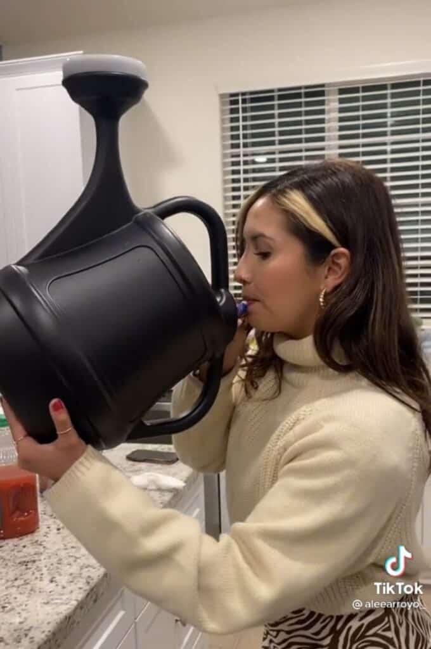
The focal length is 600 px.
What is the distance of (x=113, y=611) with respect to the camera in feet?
3.65

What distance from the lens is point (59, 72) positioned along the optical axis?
242cm

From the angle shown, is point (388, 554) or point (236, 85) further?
point (236, 85)

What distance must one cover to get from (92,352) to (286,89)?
101 inches

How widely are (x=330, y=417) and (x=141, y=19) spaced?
2.63m

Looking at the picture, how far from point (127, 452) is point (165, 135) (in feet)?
6.26

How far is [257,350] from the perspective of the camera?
1.02 m

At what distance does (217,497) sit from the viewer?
2.20 metres

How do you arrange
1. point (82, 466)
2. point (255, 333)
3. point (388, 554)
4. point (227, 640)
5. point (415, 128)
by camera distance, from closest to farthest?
1. point (82, 466)
2. point (388, 554)
3. point (255, 333)
4. point (227, 640)
5. point (415, 128)

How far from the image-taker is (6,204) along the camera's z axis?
2.59 metres

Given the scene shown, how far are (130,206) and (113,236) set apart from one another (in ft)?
0.16

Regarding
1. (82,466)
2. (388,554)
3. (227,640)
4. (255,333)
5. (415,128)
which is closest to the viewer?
(82,466)

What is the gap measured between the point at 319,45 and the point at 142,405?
2.53 m

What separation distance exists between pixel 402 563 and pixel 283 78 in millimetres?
2459

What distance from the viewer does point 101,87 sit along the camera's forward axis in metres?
0.68

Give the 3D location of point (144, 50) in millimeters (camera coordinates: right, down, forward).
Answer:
(-344, -1336, 2934)

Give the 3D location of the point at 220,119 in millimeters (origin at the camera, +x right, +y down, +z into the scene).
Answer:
(23, -997, 2926)

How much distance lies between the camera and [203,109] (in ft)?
9.61

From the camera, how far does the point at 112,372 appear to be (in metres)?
0.62

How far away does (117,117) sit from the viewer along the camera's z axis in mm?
723

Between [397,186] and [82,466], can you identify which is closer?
[82,466]

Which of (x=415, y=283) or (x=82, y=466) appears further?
(x=415, y=283)

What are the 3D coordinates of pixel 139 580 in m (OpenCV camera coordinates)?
(-0.09, 0.29, 0.69)
